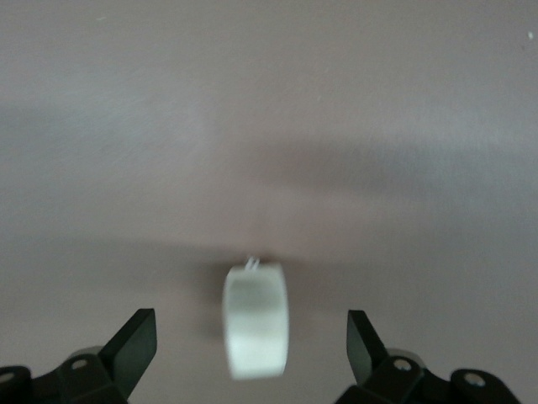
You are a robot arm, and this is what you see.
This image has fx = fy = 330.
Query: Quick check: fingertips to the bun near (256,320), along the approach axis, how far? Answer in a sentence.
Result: Along where the gripper points, the separation between its tips and the bun near (256,320) is 2.2 cm.
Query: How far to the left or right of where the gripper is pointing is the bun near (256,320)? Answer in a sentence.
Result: The side offset from the fingertips to the bun near (256,320) works out to 0.2 cm to the right.
